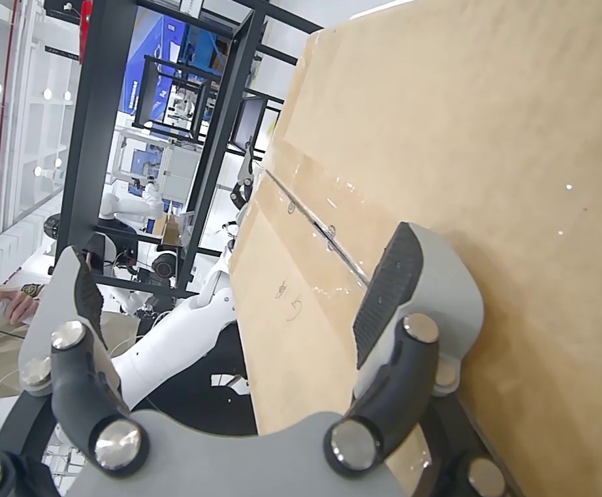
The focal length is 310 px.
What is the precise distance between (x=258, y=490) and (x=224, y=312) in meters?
0.444

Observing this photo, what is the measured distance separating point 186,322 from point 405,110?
434 millimetres

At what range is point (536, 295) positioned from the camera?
0.284 feet

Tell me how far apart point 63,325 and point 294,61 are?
1.152m

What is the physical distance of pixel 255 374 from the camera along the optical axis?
0.218m

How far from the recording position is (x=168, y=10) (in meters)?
0.850

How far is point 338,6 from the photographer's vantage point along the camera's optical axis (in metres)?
1.985

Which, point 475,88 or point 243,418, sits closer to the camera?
point 475,88

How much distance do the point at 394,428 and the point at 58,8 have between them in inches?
169.97

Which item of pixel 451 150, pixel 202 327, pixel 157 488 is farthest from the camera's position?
pixel 202 327

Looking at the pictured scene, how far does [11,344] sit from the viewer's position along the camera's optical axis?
0.734 metres

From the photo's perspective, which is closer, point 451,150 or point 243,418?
point 451,150

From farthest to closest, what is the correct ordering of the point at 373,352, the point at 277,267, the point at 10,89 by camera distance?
the point at 10,89 > the point at 277,267 > the point at 373,352

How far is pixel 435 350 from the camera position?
3.18 inches

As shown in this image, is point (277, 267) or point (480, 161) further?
point (277, 267)

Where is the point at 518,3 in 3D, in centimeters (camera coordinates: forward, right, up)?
(9.7, 6.9, 7.5)

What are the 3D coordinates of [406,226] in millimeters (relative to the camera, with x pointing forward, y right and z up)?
(106, 32, 6)

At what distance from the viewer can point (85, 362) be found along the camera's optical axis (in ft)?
0.224

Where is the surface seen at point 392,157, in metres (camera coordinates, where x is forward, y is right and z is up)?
(0.138, 0.038, 0.037)

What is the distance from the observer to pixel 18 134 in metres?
4.049

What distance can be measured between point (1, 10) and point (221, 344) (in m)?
5.753

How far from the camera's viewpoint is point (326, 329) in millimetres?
163

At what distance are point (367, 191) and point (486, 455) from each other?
0.329 ft
